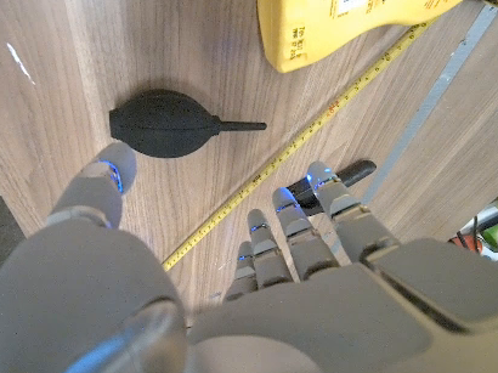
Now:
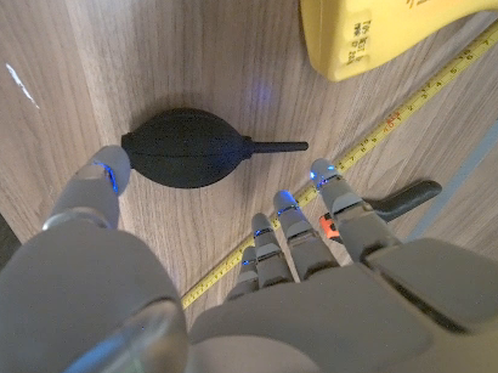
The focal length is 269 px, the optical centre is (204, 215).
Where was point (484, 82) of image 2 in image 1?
[404, 79]
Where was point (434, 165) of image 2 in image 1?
[371, 147]
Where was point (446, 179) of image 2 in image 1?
[381, 159]
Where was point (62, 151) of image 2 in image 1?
[54, 124]
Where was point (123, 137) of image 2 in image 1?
[109, 113]
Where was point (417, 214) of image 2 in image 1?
[360, 190]
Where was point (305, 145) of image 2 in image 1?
[264, 125]
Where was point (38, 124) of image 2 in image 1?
[33, 98]
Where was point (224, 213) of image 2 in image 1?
[197, 185]
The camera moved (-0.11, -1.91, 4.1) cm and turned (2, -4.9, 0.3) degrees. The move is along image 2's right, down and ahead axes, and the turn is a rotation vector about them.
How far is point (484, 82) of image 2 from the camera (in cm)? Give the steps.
In image 1: (404, 79)
Lens distortion: small, but non-square pixels can throw off triangulation
Depth by eye: about 21.7 cm
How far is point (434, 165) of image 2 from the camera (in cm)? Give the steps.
In image 1: (371, 147)
Lens distortion: small, but non-square pixels can throw off triangulation
Depth by eye: about 27.2 cm
